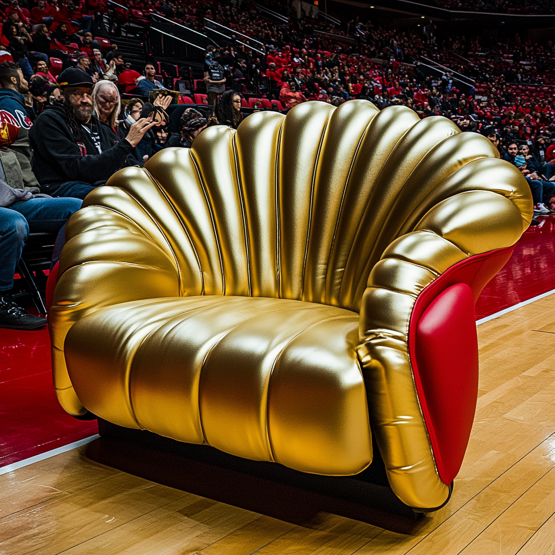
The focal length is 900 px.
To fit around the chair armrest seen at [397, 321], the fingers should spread 0.29 m.
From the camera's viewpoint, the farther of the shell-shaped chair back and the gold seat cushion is the shell-shaped chair back.
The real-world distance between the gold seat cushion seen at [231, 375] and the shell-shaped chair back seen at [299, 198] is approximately 0.86 m.
